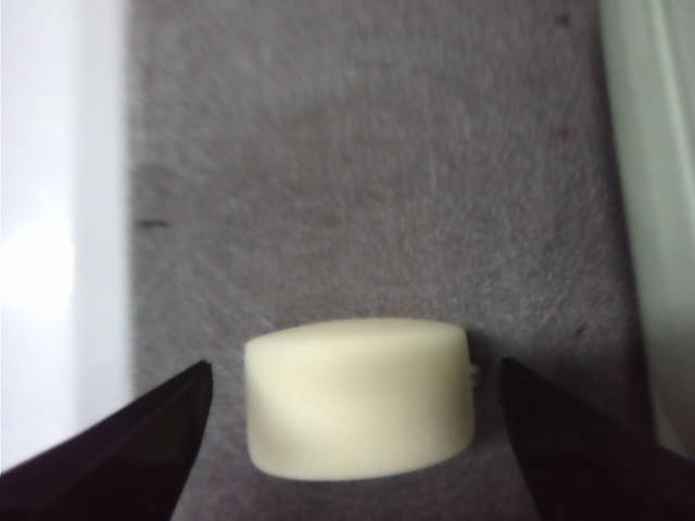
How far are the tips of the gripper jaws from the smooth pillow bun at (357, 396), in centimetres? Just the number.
0.9

